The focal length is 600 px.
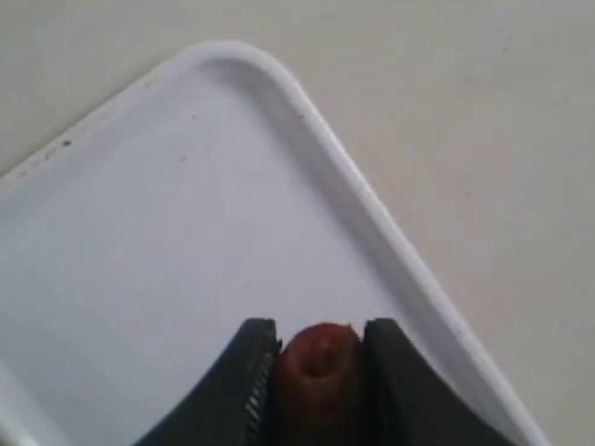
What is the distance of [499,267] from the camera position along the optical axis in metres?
0.23

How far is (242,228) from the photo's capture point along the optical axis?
0.23 meters

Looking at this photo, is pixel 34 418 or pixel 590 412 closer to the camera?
pixel 590 412

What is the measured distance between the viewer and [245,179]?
0.754ft

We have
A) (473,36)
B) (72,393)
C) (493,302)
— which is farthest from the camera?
(72,393)

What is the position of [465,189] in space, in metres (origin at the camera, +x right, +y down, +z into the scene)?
(0.064, -0.013, 0.224)

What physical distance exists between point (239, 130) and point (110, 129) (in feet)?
0.16

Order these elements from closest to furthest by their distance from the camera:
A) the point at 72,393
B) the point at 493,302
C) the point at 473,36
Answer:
the point at 473,36, the point at 493,302, the point at 72,393

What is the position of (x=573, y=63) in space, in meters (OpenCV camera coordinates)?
(0.098, -0.057, 0.209)

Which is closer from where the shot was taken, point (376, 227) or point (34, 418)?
point (376, 227)

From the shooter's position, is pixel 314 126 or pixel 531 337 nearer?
pixel 314 126

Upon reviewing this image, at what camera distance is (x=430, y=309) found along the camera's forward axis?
23.3 cm

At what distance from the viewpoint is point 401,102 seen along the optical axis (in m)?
0.22

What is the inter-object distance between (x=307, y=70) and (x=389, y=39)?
0.03 metres

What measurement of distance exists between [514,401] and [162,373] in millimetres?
143

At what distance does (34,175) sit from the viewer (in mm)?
231

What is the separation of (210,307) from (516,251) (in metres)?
0.12

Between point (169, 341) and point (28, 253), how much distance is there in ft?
0.22

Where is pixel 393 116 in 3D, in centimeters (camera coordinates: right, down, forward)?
(3.6, -3.9, 21.9)

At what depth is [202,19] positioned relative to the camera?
21.7 centimetres

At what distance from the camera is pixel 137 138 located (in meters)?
0.23

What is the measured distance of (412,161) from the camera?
22.3 centimetres

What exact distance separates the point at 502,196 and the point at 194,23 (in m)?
0.13
